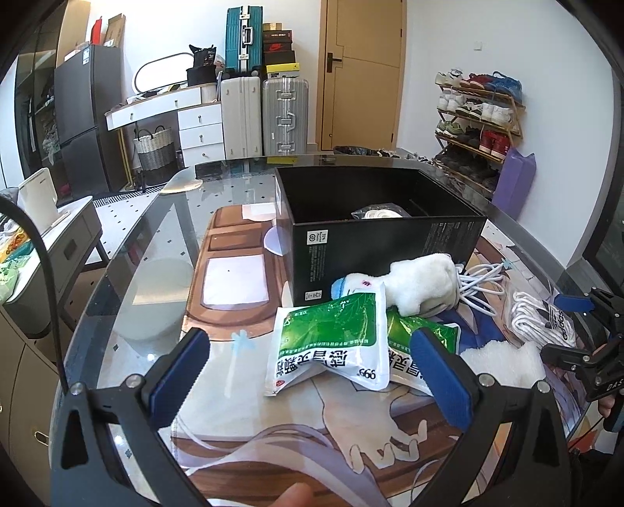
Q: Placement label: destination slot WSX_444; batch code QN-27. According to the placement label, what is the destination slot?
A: The destination slot is WSX_444.
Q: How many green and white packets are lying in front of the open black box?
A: There are two green and white packets in front of the open black box.
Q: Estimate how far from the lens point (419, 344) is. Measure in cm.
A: 10.0 cm.
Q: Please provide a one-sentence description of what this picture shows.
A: The picture shows a gripper reaching over a glass table with a colourful printed surface, on which an open black box, green and white packets and white cables rest, while suitcases, a door and a shoe rack are visible in the background.
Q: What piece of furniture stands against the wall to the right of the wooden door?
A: A rack holding several pairs of shoes stands to the right of the door.
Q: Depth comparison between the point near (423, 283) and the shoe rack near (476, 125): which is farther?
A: The shoe rack.
